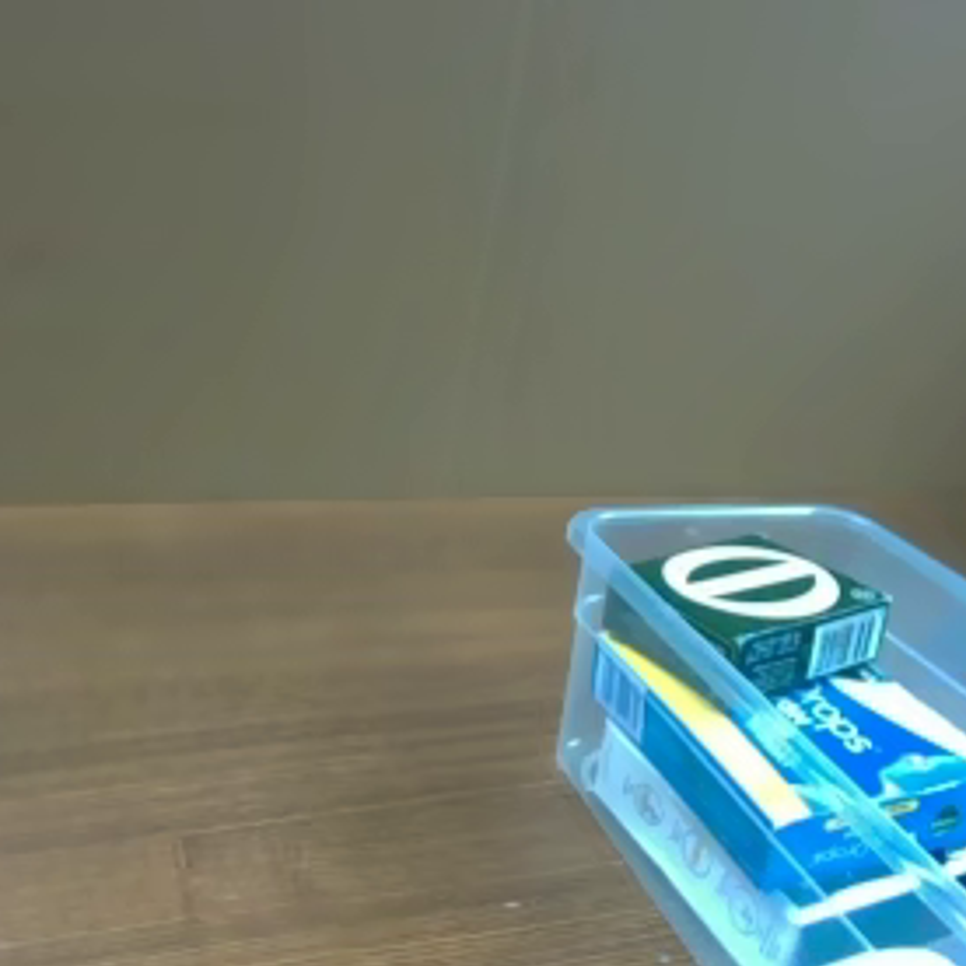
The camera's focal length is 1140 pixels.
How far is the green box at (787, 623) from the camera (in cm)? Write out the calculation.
Actual size ≈ 7.7 cm
Edges: (652, 561), (871, 662)
Size in pixels = √((871 − 652)² + (662 − 561)²) = 241 px
Depth = focal length × actual size ÷ size in pixels = 1140 × 7.7 ÷ 241 = 36.4 cm
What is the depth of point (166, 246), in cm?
54.8
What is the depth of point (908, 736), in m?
0.342
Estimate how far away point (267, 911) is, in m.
0.355
